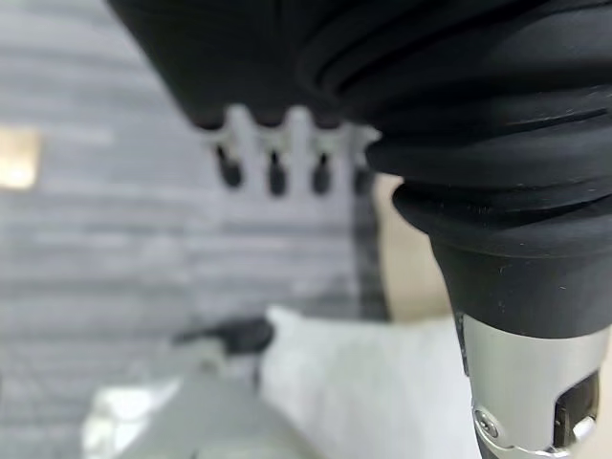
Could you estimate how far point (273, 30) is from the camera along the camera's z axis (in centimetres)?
6.7

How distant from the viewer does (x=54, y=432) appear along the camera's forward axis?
490mm

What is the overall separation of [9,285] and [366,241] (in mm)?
686

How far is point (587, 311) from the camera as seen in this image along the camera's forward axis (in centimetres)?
7.3

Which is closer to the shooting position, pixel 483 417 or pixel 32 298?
pixel 483 417

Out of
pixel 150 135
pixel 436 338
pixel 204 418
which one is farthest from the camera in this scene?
pixel 150 135

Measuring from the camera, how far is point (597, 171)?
55mm

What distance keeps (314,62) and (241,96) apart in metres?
0.03

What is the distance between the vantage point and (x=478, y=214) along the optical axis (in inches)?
2.68

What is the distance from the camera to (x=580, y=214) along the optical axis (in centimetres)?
6.0

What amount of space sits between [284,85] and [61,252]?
663 mm

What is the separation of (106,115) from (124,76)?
10.0 centimetres

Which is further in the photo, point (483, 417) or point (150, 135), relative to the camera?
point (150, 135)

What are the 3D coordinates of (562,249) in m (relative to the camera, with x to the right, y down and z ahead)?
(0.051, 0.000, 0.061)

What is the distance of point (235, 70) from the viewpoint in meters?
0.08

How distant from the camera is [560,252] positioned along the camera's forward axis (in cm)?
6.2

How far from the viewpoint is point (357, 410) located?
35.7 cm

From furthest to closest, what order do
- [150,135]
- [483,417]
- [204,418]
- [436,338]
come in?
[150,135], [436,338], [204,418], [483,417]

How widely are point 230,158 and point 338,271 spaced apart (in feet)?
1.75

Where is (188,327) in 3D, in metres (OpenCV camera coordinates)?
(-0.235, 0.154, 0.571)

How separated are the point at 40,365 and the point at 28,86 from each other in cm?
54.9

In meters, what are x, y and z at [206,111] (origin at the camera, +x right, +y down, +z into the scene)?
(-0.034, -0.043, 0.096)

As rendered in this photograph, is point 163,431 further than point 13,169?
No
